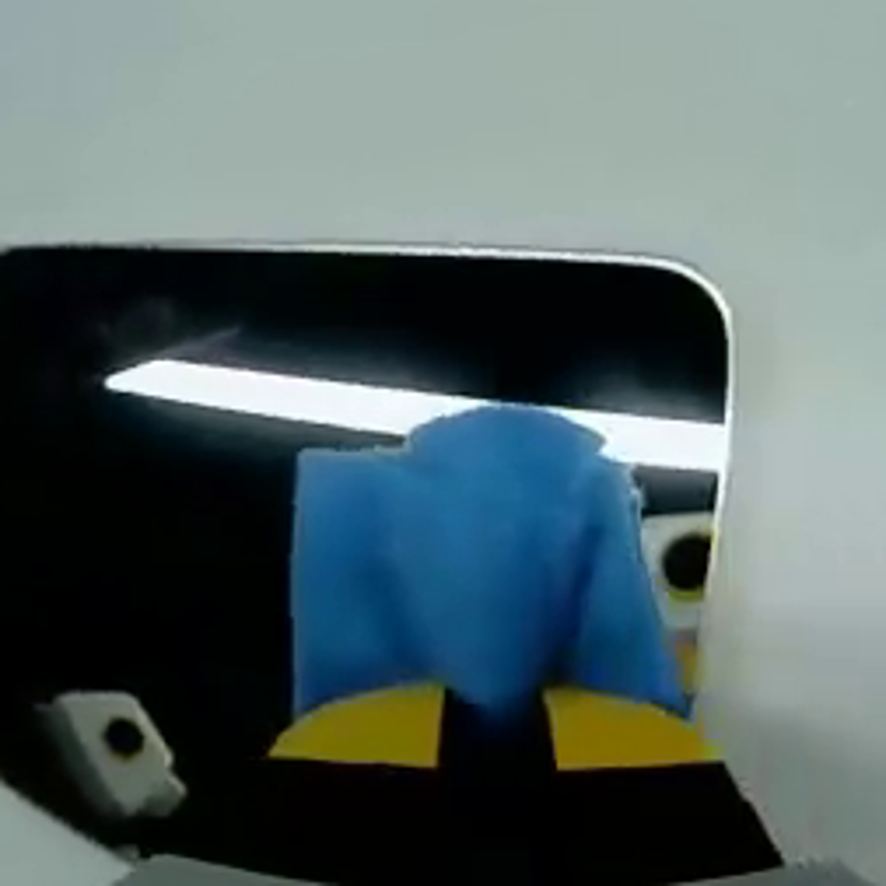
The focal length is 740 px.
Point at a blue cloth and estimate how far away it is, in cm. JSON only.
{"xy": [467, 558], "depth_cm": 10.9}
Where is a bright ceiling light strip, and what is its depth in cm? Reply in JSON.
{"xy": [646, 443], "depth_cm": 13.3}
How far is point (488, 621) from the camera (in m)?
0.105
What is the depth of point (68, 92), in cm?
22.9
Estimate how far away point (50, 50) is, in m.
0.243
